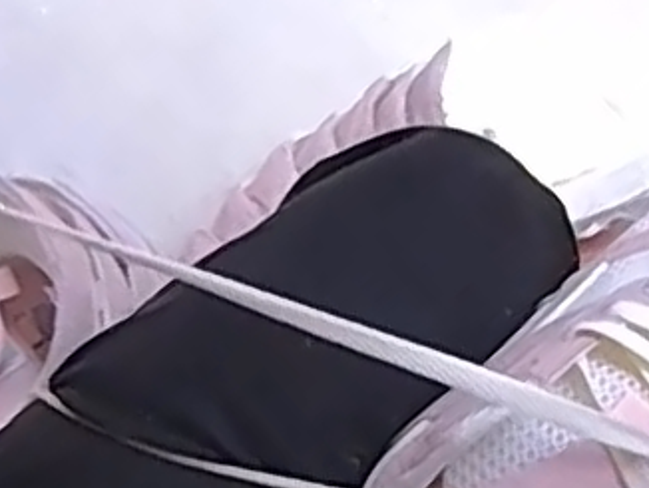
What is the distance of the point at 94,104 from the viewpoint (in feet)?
3.155

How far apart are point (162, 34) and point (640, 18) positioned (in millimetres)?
391

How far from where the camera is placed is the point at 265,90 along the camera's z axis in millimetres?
962

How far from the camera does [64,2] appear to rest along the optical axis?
3.155 feet

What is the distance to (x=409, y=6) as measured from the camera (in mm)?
951

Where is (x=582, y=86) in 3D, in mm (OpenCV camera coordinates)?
(176, -107, 769)

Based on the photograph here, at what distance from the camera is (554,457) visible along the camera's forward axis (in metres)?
0.362

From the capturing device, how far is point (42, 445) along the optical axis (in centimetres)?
39.7

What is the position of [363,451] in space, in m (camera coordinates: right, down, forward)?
(0.014, 0.070, 0.392)

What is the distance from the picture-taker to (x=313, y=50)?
0.957m

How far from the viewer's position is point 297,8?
3.144 feet

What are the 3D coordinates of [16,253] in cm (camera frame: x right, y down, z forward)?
(-15.6, 0.5, 61.2)

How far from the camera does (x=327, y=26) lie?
955mm
